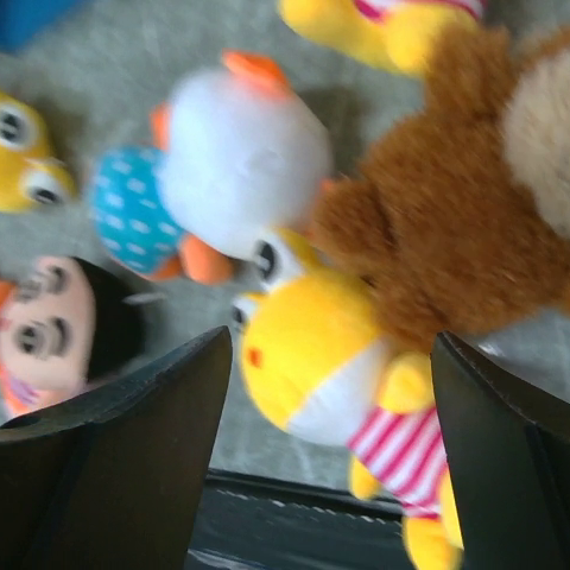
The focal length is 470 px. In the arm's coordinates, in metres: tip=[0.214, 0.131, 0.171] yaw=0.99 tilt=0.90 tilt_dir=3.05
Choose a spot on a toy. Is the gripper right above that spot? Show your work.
Toy: at (10, 171)
Going straight down, the gripper lands at: (419, 307)
Error right in the picture: about -0.397 m
Error up in the picture: about 0.090 m
Picture right, in the arm's axes = (cos(yaw), sin(yaw)) = (cos(0.99), sin(0.99)) = (0.549, 0.836)
Picture up, in the arm's axes = (-sin(yaw), cos(yaw)) = (-0.836, 0.549)
Move = error right * picture right + error up * picture up = -0.397 * (0.549, 0.836) + 0.090 * (-0.836, 0.549) = (-0.293, -0.282) m
Goal = tip + move = (0.214, 0.131) + (-0.293, -0.282) = (-0.079, -0.151) m
Length of the move = sqrt((-0.293)^2 + (-0.282)^2) = 0.407 m
Lined up (within 0.02 m)? 0.407 >= 0.02, so no
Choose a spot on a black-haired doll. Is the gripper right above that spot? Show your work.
Black-haired doll: at (49, 333)
Going straight down, the gripper lands at: (419, 307)
Error right in the picture: about -0.298 m
Error up in the picture: about -0.042 m
Picture right, in the arm's axes = (cos(yaw), sin(yaw)) = (cos(0.99), sin(0.99)) = (0.549, 0.836)
Picture up, in the arm's axes = (-sin(yaw), cos(yaw)) = (-0.836, 0.549)
Move = error right * picture right + error up * picture up = -0.298 * (0.549, 0.836) + (-0.042) * (-0.836, 0.549) = (-0.128, -0.272) m
Goal = tip + move = (0.214, 0.131) + (-0.128, -0.272) = (0.086, -0.141) m
Length of the move = sqrt((-0.128)^2 + (-0.272)^2) = 0.301 m
Lined up (within 0.02 m)? 0.301 >= 0.02, so no
